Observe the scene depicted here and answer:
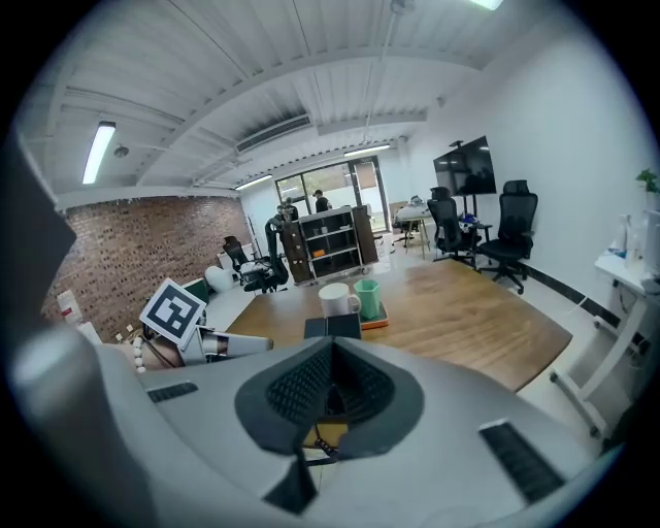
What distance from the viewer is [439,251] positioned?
7.693 feet

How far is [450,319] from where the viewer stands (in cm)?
30.4

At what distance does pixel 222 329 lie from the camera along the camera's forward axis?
5.393 feet

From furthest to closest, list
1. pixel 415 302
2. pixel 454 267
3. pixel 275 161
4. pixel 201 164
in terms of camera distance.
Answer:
pixel 275 161, pixel 201 164, pixel 454 267, pixel 415 302

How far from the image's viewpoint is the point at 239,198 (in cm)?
440.1

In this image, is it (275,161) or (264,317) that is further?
(275,161)

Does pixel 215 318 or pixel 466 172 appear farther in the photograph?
pixel 215 318

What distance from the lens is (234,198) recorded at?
13.603 feet

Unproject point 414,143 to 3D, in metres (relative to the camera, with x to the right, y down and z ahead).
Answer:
(1.898, -2.777, 2.832)

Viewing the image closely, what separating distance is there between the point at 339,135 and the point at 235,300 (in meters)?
3.96

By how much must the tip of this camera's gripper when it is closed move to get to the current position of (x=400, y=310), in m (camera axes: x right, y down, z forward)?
(0.190, 0.074, 0.280)

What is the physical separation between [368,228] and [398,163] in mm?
3003

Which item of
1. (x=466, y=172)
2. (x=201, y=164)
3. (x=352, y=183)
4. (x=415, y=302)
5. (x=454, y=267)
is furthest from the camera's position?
(x=352, y=183)

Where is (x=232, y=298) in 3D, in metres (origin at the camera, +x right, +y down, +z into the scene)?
(-1.793, 0.631, 2.494)

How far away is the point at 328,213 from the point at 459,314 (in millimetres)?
1806

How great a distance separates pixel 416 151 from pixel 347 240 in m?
2.83

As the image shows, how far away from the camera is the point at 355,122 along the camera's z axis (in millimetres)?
2314

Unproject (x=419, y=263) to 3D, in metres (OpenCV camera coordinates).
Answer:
(1.303, -0.002, 2.150)

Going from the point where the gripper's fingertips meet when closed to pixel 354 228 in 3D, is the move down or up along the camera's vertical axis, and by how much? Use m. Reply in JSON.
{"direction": "up", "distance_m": 0.520}

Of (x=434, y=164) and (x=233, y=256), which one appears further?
(x=233, y=256)

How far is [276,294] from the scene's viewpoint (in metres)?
0.69

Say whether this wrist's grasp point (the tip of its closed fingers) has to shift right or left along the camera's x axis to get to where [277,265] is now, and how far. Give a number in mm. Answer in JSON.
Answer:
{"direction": "left", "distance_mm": 617}

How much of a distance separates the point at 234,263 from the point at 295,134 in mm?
2650

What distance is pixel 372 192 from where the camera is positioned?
410.7 centimetres

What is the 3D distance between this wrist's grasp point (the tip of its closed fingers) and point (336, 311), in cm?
24.5

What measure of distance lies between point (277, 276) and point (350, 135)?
11.297ft

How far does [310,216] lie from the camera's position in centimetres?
188.1
